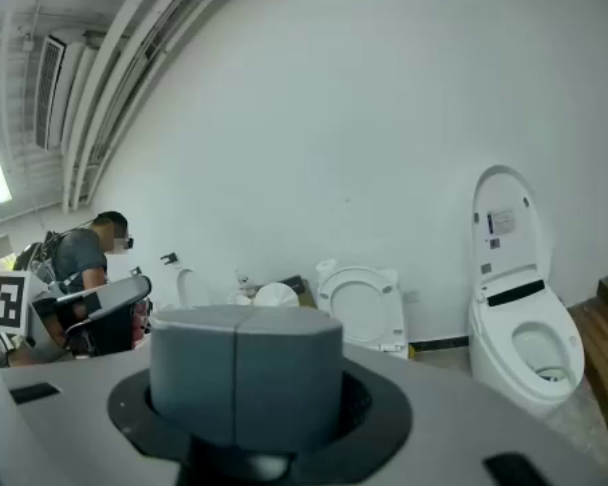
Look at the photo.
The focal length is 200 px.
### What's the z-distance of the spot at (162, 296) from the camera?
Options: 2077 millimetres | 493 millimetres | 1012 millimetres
2077 millimetres

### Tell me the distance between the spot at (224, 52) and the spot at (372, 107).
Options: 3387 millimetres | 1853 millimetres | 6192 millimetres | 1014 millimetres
1014 millimetres

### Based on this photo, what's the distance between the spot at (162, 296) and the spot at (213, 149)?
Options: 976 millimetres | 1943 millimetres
1943 millimetres

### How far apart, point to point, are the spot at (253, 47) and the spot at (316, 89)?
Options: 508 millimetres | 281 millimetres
508 millimetres

